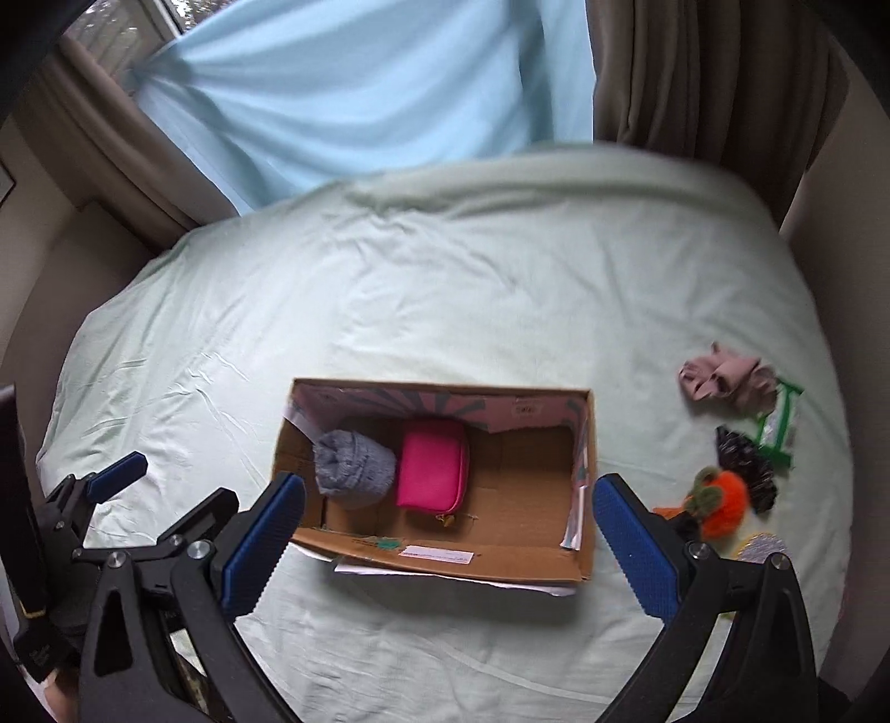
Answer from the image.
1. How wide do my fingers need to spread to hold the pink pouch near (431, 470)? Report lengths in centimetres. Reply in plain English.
The width of the pink pouch near (431, 470) is 7.6 centimetres.
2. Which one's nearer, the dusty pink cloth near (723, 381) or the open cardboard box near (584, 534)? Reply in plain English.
In the comparison between the dusty pink cloth near (723, 381) and the open cardboard box near (584, 534), the closer to the camera is the open cardboard box.
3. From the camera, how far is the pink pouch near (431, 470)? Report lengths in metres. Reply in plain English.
In this image, the depth of the pink pouch near (431, 470) is roughly 0.347 metres.
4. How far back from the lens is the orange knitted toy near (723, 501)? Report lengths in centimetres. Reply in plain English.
In this image, the depth of the orange knitted toy near (723, 501) is roughly 23.5 centimetres.
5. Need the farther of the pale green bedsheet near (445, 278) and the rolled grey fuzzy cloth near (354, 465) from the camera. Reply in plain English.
Out of the pale green bedsheet near (445, 278) and the rolled grey fuzzy cloth near (354, 465), the one further from the camera is the pale green bedsheet.
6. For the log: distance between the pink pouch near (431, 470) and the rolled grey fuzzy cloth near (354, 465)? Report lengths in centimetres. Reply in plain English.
The distance separating the pink pouch near (431, 470) and the rolled grey fuzzy cloth near (354, 465) is roughly 8.0 centimetres.
